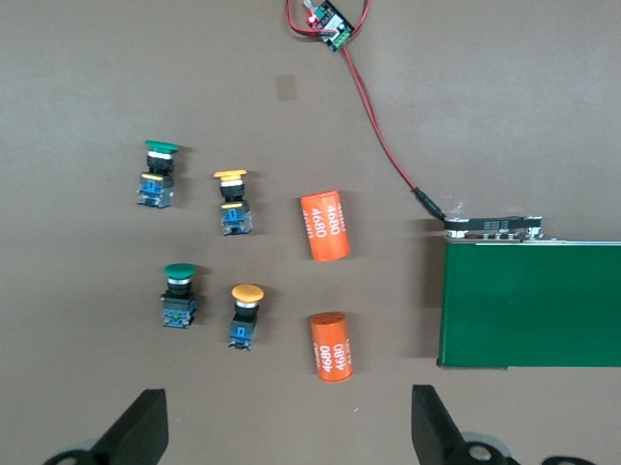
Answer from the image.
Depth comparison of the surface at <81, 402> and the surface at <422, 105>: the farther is the surface at <81, 402>.
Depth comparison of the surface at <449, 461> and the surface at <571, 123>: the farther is the surface at <571, 123>.
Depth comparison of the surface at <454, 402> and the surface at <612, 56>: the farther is the surface at <454, 402>.
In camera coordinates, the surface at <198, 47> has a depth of 498 mm.
